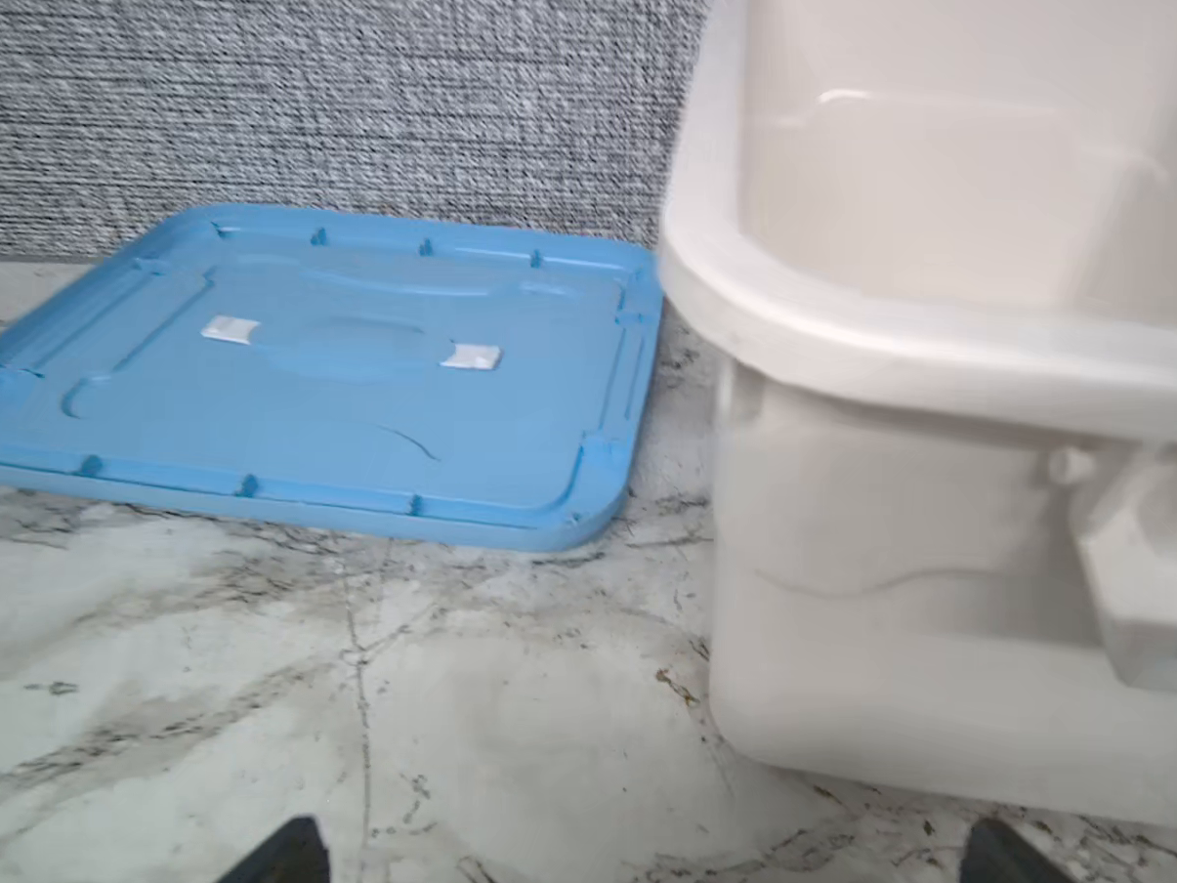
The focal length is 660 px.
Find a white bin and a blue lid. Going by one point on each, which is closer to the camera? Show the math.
White bin: pixel (853, 347), depth ≈ 8.2 cm
Blue lid: pixel (304, 398), depth ≈ 33.1 cm
Comparison: 8.2 < 33.1
Answer: white bin
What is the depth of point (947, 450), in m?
0.102
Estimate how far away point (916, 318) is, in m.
0.084
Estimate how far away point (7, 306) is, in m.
0.390
